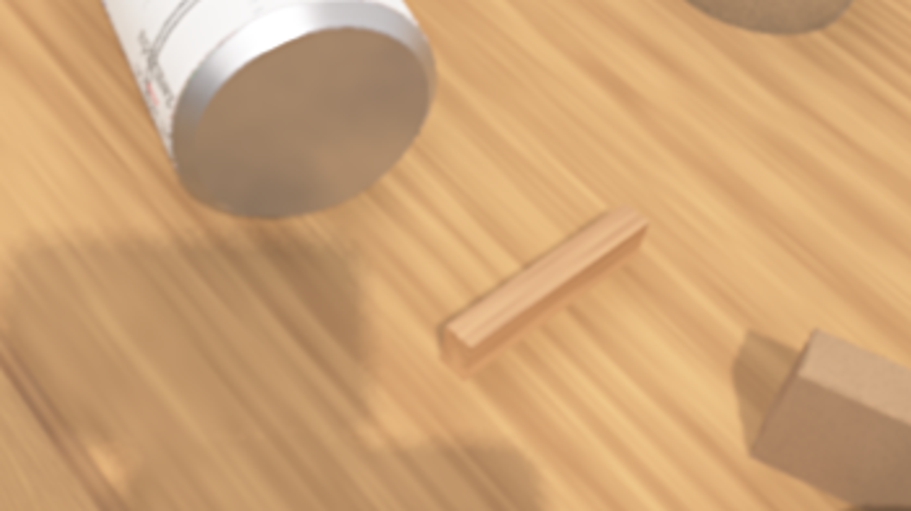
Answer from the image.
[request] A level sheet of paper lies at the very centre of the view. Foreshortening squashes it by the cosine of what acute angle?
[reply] about 42 degrees
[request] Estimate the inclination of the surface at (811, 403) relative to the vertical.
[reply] about 0 degrees
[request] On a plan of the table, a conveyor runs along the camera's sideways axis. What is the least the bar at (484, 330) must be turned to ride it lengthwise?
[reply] about 44 degrees
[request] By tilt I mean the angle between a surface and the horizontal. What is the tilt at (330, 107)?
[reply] about 90 degrees
